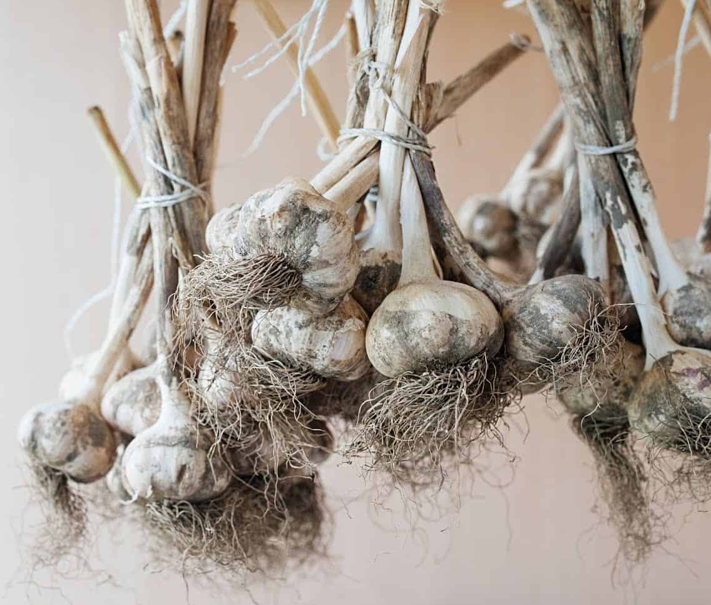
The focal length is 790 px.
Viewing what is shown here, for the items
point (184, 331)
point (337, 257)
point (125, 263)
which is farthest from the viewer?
point (125, 263)

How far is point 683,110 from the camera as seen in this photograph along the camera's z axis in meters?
1.18

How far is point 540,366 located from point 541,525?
70 cm

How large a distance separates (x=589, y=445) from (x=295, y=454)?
236mm

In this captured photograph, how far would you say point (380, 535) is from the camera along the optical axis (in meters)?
1.05

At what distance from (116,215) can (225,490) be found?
283 mm

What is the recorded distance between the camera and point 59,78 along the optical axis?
102cm

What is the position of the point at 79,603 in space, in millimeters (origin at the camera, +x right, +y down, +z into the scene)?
(-324, 352, 926)

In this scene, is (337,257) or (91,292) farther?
(91,292)

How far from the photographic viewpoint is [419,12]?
1.66 feet

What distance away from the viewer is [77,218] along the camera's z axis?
102cm

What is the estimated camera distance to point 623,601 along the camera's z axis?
108cm

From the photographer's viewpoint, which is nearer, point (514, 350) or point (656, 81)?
point (514, 350)

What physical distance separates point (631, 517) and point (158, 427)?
383 mm

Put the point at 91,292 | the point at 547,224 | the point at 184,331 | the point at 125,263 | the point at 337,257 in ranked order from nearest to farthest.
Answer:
1. the point at 337,257
2. the point at 184,331
3. the point at 125,263
4. the point at 547,224
5. the point at 91,292

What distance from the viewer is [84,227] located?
103cm

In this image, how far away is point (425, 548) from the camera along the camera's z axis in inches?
39.9

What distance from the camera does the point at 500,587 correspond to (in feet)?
3.51

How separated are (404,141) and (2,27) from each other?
72cm

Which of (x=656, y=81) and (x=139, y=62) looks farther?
(x=656, y=81)

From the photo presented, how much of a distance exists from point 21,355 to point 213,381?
59 cm

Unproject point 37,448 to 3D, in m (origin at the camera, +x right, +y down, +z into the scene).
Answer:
(-0.22, 0.10, 0.55)

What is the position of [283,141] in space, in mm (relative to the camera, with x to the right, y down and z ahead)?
(-101, -226, 1111)
